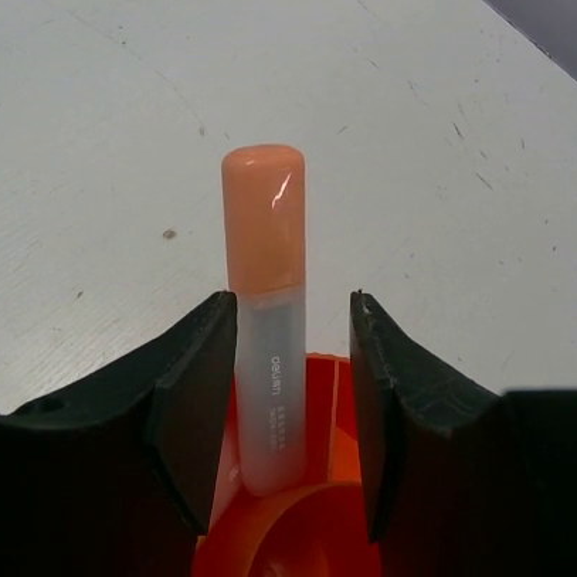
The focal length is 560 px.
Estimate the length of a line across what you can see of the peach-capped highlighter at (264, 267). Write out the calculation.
Real size ≈ 10.5 cm
Edge pixels: (263, 145), (266, 494)
Apparent size = √((266 − 263)² + (494 − 145)²) = 349 px
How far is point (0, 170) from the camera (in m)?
0.282
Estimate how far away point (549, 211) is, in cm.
40.9
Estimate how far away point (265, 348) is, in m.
0.163
